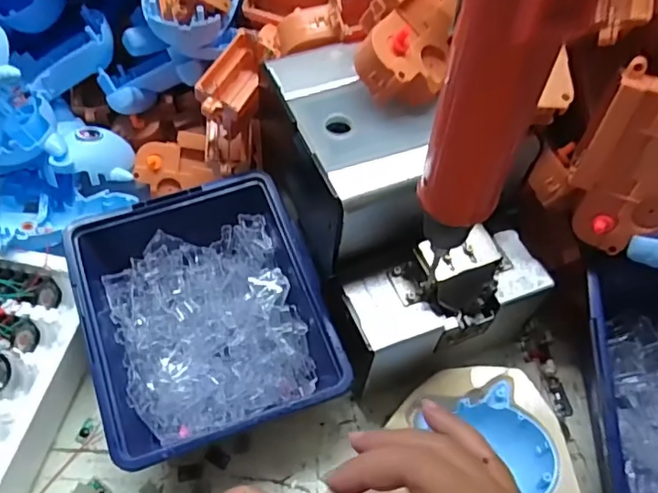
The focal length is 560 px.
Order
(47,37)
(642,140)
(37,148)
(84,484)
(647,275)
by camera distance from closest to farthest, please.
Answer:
(642,140) → (84,484) → (647,275) → (37,148) → (47,37)

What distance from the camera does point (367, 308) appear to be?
0.33 metres

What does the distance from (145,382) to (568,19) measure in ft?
0.99

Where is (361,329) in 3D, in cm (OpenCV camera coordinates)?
(1.8, 4.7, 32.1)

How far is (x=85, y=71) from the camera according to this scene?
0.46 metres

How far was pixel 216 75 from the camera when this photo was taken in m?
0.37

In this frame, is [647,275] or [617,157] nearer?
[617,157]

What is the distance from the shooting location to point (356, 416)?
1.217ft

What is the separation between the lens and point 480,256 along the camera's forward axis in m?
0.33

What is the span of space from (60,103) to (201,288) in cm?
22.6

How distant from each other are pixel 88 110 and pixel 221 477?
1.083 ft

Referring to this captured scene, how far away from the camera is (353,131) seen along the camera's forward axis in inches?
12.56

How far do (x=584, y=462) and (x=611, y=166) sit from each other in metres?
0.18

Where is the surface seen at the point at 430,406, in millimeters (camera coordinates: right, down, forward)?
(51, 82, 288)

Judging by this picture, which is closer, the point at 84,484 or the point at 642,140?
the point at 642,140

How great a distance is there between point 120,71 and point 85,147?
4.04 inches

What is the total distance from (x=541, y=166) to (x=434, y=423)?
0.546ft

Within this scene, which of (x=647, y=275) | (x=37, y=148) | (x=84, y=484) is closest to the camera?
(x=84, y=484)

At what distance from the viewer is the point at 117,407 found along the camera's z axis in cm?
31.2

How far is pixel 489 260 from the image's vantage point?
328 millimetres

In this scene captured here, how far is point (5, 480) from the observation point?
304 millimetres

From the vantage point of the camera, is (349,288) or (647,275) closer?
(349,288)

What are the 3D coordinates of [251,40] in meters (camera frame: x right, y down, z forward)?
(-0.053, -0.139, 0.384)
